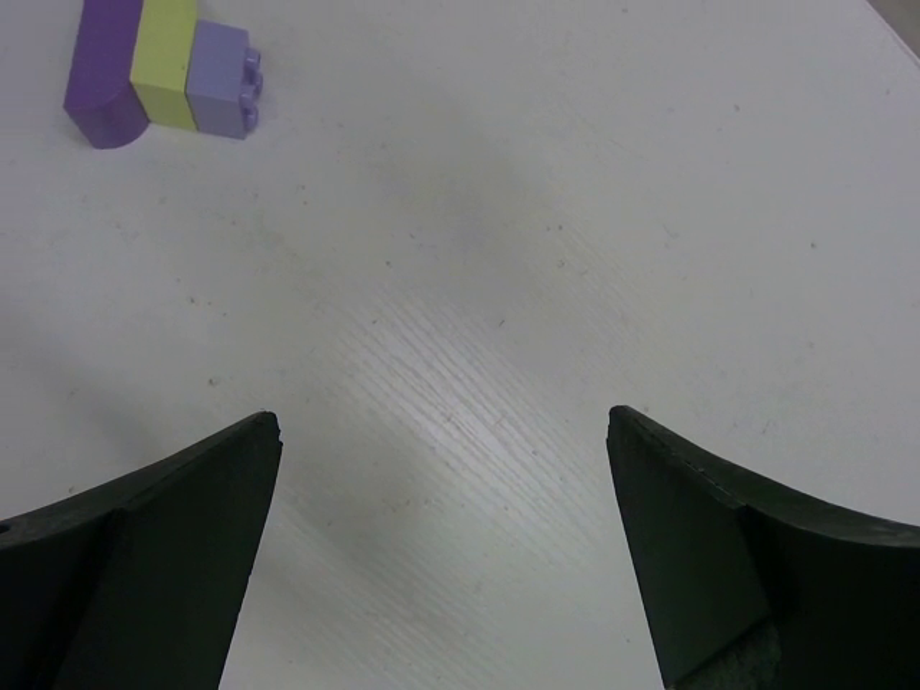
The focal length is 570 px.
[request] If the gripper moved right, as seen from its wrist camera, would that carry it toward the purple brick near (224, 78)?
[reply] no
[request] If this photo were mirrored side-to-side, on which side of centre would the purple brick near (224, 78) be: left or right?
[reply] right
